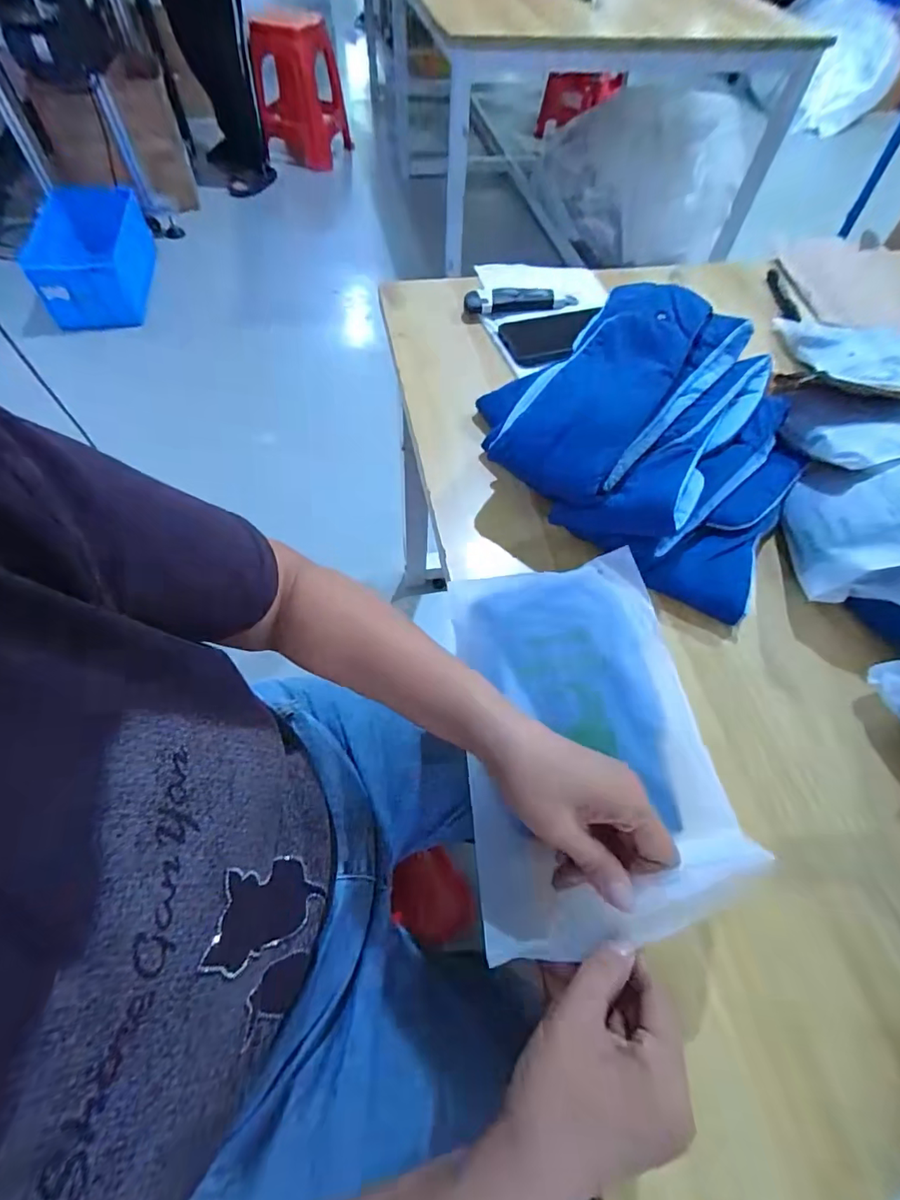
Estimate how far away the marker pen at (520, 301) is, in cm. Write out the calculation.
Edges: (463, 305), (575, 297)
Physical span across the view ≈ 15.3 cm
Span in the image = √((575 - 463)² + (305 - 297)²) = 112 px
Focal length ≈ 490 px
Depth = focal length · physical span / span in the image = 490 · 15.3 / 112 = 66.9 cm
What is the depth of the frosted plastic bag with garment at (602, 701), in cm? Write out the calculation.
Edges: (563, 572), (637, 945)
Physical span across the view ≈ 27.3 cm
Span in the image = √((637 - 563)² + (945 - 572)²) = 380 px
Depth = focal length · physical span / span in the image = 490 · 27.3 / 380 = 35.2 cm
